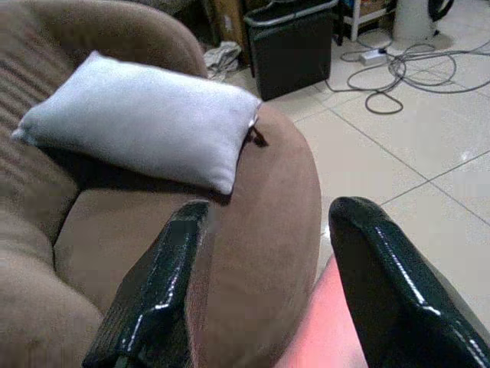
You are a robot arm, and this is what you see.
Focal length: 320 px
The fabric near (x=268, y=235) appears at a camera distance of 20 inches.
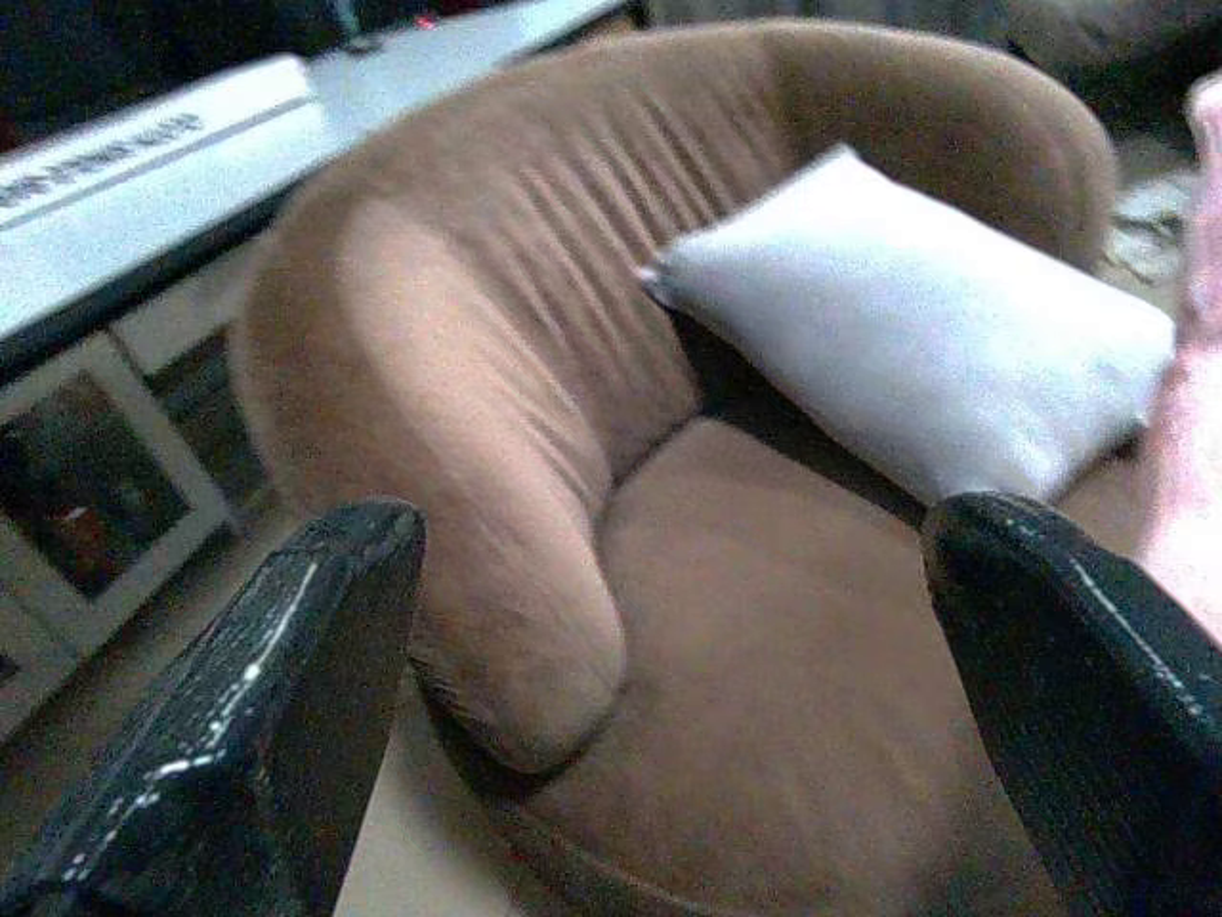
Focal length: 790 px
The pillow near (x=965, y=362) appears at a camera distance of 22 inches.
